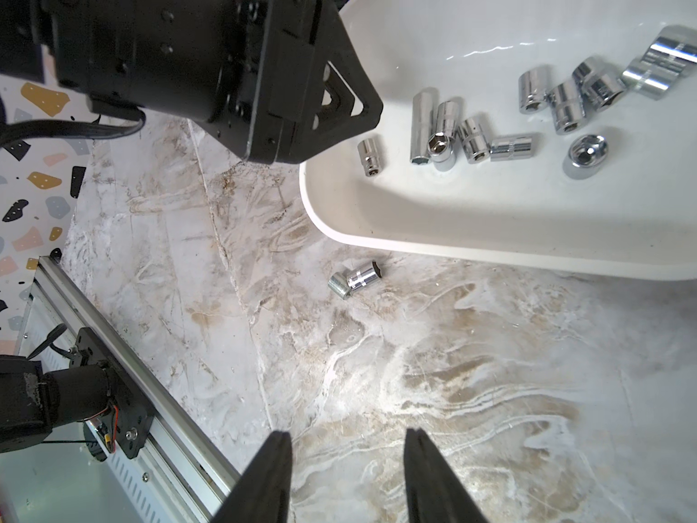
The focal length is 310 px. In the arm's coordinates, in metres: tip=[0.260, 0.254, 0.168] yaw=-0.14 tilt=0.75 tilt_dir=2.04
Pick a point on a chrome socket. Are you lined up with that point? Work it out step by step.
Chrome socket: at (596, 76)
Where the gripper would land if it went straight down: (447, 369)
Error right in the picture ≈ 0.099 m
Error up in the picture ≈ 0.172 m
Picture right, in the arm's axes = (cos(yaw), sin(yaw)) = (cos(-0.14), sin(-0.14)) = (0.990, -0.140)
Picture up, in the arm's axes = (-sin(yaw), cos(yaw)) = (0.140, 0.990)
Move = error right · picture right + error up · picture up = 0.099 · (0.990, -0.140) + 0.172 · (0.140, 0.990) = (0.122, 0.156) m
New position = tip + move = (0.260, 0.254) + (0.122, 0.156) = (0.382, 0.410) m
Length of the move = √(0.122² + 0.156²) = 0.198 m
Lined up (within 0.02 m)? 0.198 ≥ 0.02, so no
